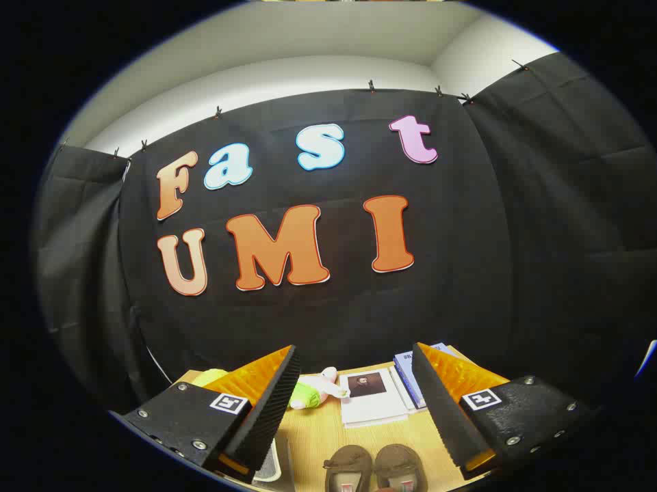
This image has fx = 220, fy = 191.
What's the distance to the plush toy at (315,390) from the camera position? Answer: 0.447 meters
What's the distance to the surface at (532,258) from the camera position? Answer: 0.626 meters
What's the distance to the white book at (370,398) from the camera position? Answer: 0.439 meters
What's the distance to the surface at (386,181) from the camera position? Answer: 0.801 meters
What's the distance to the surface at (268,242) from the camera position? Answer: 0.798 meters
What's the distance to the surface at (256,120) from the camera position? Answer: 0.840 meters
